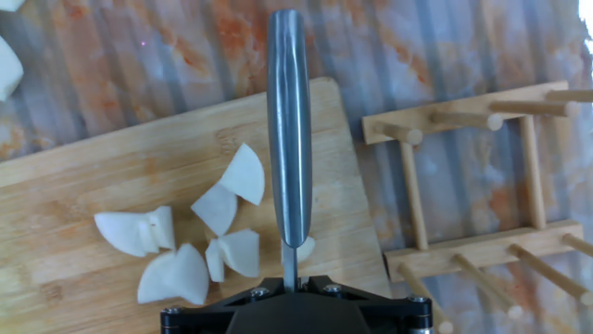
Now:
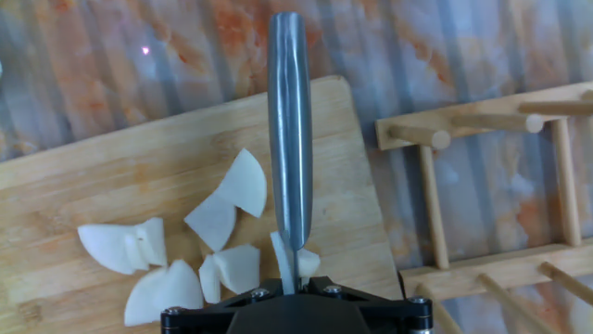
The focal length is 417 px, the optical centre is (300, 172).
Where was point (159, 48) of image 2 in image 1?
[166, 52]
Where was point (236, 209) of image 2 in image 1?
[237, 197]
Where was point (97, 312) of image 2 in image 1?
[112, 291]
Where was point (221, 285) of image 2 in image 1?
[225, 266]
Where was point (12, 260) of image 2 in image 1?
[33, 245]
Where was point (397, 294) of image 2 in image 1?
[381, 273]
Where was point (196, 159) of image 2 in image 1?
[201, 152]
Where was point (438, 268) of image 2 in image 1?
[419, 249]
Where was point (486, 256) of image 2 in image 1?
[462, 239]
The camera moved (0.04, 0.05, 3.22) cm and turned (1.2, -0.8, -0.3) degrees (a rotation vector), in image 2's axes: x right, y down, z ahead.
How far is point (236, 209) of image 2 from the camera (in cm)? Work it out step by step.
Match in image 1: (237, 197)
Lens distortion: small
With the camera's turn undone = (237, 197) rotated by (-1.2, 0.8, 0.3) degrees = (243, 205)
Disparity in x = 243 - 236 = 7 px, too small to triangulate
Depth: about 28.6 cm
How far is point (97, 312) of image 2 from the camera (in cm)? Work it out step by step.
Match in image 1: (112, 291)
Lens distortion: small
With the camera's turn undone = (112, 291) rotated by (-1.2, 0.8, 0.3) degrees = (117, 299)
Disparity in x = 117 - 97 = 20 px
Pixels from centre = 117 - 300 = -183 px
Depth = (focal length * move right - pixels from centre * move ahead) / disparity = (417 * 0.04 - (-183) * 3.22) / 20 = (16.68 - (-589.26)) / 20 = 605.94 / 20 = 30.3 cm
